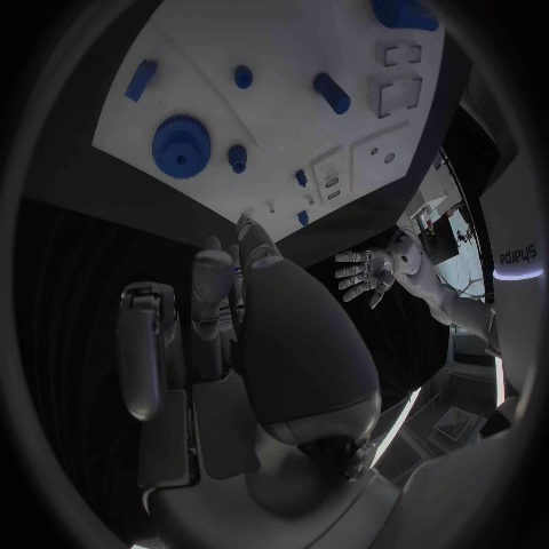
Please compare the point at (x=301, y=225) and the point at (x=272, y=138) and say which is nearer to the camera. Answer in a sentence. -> It looks like the point at (x=272, y=138) is nearer.
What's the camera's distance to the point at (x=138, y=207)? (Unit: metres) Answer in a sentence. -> It's about 0.165 meters away.
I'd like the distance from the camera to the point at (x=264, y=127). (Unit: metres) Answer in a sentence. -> I'd estimate 0.131 meters.
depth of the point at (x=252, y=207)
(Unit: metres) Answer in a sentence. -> It's roughly 0.255 meters from the lens.
